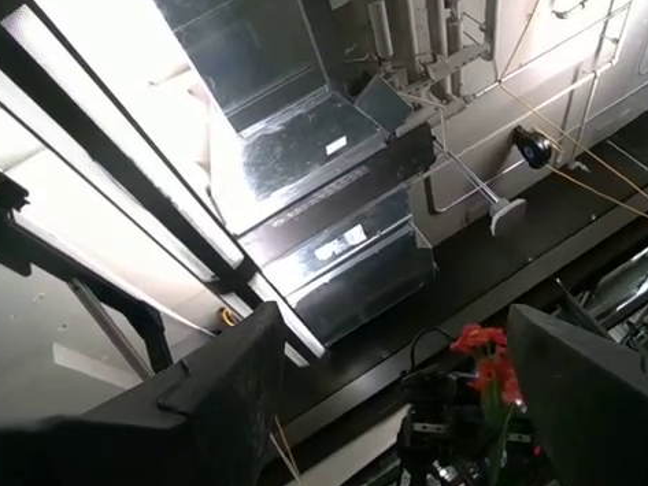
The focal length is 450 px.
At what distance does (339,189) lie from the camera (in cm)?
234.0

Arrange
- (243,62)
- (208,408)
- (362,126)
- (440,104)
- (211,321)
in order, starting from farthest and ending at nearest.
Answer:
(211,321), (440,104), (362,126), (243,62), (208,408)

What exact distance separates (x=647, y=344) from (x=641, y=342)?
0.040 metres

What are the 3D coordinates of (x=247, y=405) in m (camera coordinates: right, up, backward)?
(-0.013, -0.029, -0.080)

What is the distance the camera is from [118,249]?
8.171ft

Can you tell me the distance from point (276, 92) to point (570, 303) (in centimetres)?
282.1

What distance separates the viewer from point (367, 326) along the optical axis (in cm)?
346.9

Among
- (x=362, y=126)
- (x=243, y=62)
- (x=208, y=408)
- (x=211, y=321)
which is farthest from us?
(x=211, y=321)

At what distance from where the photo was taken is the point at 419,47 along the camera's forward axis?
2082mm

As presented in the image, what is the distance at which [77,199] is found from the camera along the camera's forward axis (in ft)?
7.088

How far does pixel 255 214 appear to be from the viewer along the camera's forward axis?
218.1 cm

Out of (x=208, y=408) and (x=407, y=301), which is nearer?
(x=208, y=408)

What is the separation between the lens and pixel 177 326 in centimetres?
330.1

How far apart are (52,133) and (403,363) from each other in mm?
2818

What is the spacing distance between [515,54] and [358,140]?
129.5 centimetres

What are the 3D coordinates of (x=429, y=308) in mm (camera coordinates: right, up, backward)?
(832, -517, -3432)

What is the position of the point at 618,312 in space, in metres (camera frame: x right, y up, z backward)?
(2.320, -0.552, -3.292)

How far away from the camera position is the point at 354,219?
2547mm

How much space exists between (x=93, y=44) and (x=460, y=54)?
1648 mm

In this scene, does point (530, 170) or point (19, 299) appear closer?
point (19, 299)

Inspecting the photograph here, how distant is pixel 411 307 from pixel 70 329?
2280 millimetres

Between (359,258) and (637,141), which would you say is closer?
(359,258)

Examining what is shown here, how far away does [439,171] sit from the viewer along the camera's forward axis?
311.2cm
